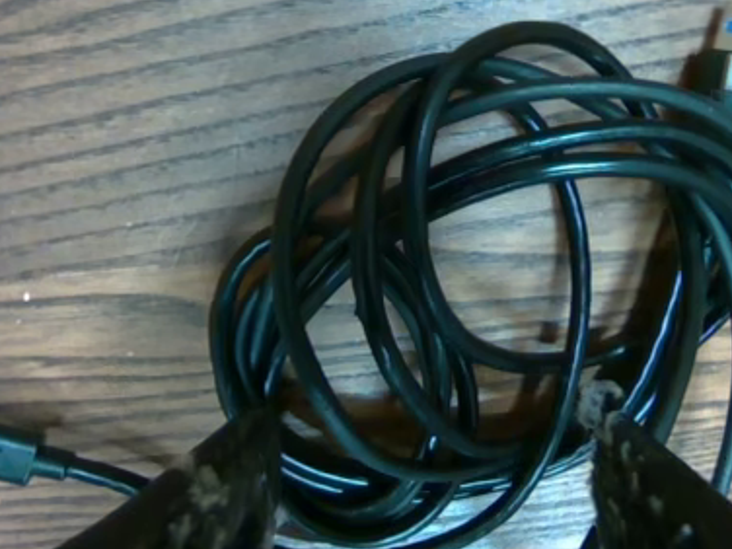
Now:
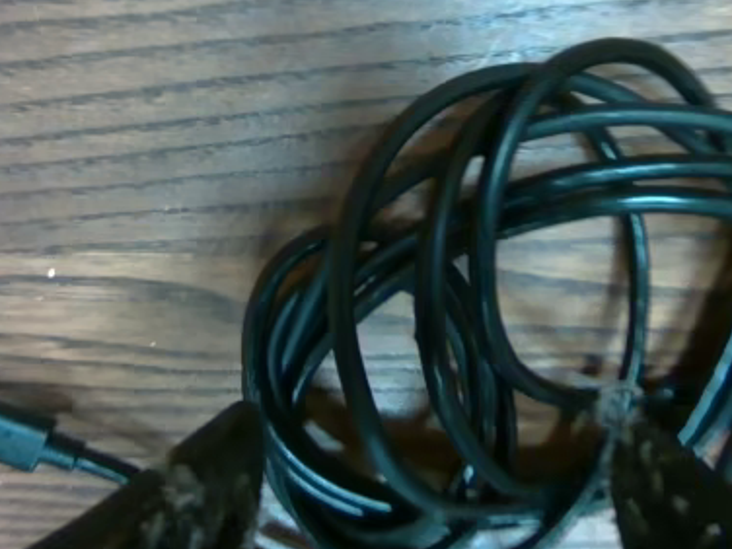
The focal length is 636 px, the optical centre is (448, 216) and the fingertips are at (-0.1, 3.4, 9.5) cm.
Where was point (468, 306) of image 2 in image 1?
[415, 288]
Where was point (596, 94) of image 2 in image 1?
[509, 75]
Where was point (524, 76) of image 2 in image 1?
[435, 66]
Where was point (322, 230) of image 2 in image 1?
[267, 231]
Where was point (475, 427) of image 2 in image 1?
[433, 400]
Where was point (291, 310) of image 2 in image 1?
[252, 309]
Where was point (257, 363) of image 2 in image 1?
[227, 362]
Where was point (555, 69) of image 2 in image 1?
[464, 56]
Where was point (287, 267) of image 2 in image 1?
[242, 268]
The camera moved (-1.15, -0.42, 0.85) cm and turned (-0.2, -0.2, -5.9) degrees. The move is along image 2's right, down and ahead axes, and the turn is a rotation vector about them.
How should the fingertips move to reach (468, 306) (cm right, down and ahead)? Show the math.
Match in image 1: (415, 288)
Lens distortion: small
Corrected for the turn = (415, 288) rotated by (0.2, 0.2, 5.9) degrees = (410, 282)
Shift in x = 410 − 468 = -58 px
Pixels from centre = 410 − 448 = -38 px
Depth = (focal length × move right − pixels from centre × move ahead) / shift = (636 × (-1.15) − (-38) × 0.85) / (-58) = (-731.4 − (-32.3)) / (-58) = -699.1 / (-58) = 12.1 cm
Right of the camera = (x − centre x) × depth / focal length = (468 − 448) × 12.1 / 636 = 0.4 cm
Down from the camera = (y − centre y) × depth / focal length = (306 − 216) × 12.1 / 636 = 1.7 cm
Offset = (right, down, depth) − fingertips = (0.4, 1.7, 12.1) − (-0.1, 3.4, 9.5) = (0.5, -1.7, 2.6) cm
Between the fingers? no
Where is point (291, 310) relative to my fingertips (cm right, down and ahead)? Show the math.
Match in image 1: (252, 309)
Lens distortion: small
Corrected for the turn = (252, 309) rotated by (0.2, 0.2, 5.9) degrees = (246, 286)
Shift in x = 246 − 291 = -45 px
Pixels from centre = 246 − 448 = -202 px
Depth = (focal length × move right − pixels from centre × move ahead) / shift = (636 × (-1.15) − (-202) × 0.85) / (-45) = (-731.4 − (-171.7)) / (-45) = -559.7 / (-45) = 12.4 cm
Right of the camera = (x − centre x) × depth / focal length = (291 − 448) × 12.4 / 636 = -3.1 cm
Down from the camera = (y − centre y) × depth / focal length = (310 − 216) × 12.4 / 636 = 1.8 cm
Offset = (right, down, depth) − fingertips = (-3.1, 1.8, 12.4) − (-0.1, 3.4, 9.5) = (-3.0, -1.6, 2.9) cm
Between the fingers? no
